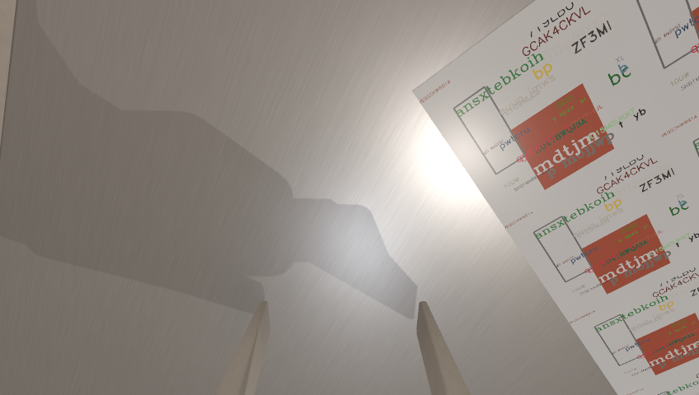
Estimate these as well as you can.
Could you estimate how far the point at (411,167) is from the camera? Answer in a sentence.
From the viewpoint of this photo, the point at (411,167) is 0.132 m away.
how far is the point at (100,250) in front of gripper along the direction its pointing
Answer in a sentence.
Depth-wise, along the approach, the point at (100,250) lies in front of the fingers by 0.008 m.
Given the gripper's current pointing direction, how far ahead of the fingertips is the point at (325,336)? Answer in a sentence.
The along-axis distance from the fingertips to the point at (325,336) works out to 0.007 m.
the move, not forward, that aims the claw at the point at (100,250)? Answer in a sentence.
The alignment correction needed for the point at (100,250) in the gripper frame is 0.096 m to the left and 0.027 m up.
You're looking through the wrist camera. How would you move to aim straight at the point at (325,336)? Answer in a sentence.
The horizontal and vertical correction to target the point at (325,336) is 0.008 m to the left and 0.018 m down.
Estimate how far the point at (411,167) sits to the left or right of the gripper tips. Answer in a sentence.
In the left-right direction, the point at (411,167) is displaced from the claw by 0.024 m to the right.
